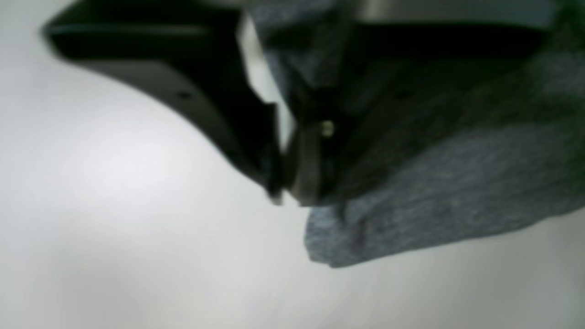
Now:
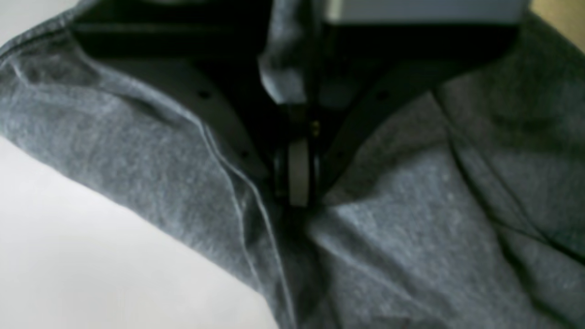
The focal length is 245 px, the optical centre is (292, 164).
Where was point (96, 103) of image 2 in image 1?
out of view
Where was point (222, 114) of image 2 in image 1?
on the gripper
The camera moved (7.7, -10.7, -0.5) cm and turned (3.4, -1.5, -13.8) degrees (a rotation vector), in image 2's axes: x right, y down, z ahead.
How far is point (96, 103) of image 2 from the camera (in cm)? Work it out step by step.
Same point in image 1: out of view, so can't triangulate
Depth by eye: about 12.3 cm
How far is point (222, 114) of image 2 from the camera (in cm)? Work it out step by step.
Same point in image 1: it moves with the camera, so can't triangulate
Depth by eye: about 6.5 cm
